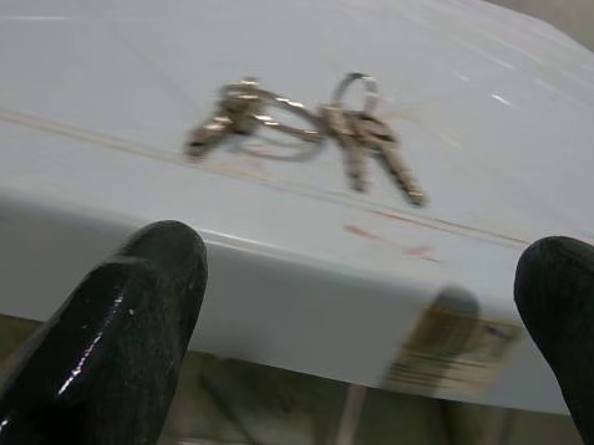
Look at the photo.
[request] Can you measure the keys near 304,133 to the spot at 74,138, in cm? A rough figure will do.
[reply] Roughly 8 cm
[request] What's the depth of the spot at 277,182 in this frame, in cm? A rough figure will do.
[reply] Roughly 15 cm
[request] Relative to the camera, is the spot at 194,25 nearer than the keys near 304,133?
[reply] No
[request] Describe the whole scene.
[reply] Metal keys on rings rest on a glossy white surface that has some reddish marks and a paper label on its front side. Black gripper fingers reach in from the lower left and the right edge. A tiled floor can be seen below, and the picture is somewhat blurry.
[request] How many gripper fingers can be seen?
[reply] Two
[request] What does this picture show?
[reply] Small metal keys on rings are lying on a shiny white surface, with the dark fingers of a gripper in front of them.
